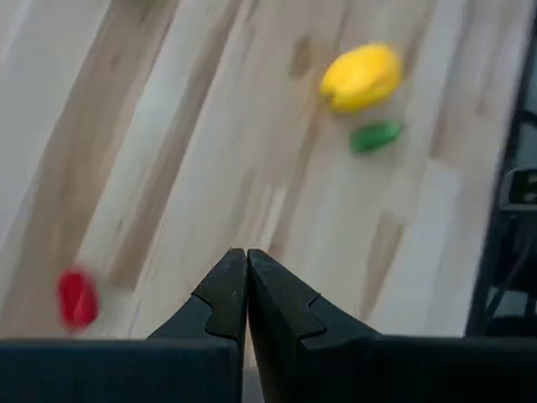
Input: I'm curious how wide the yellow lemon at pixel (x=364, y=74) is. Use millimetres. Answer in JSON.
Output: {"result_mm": 62}
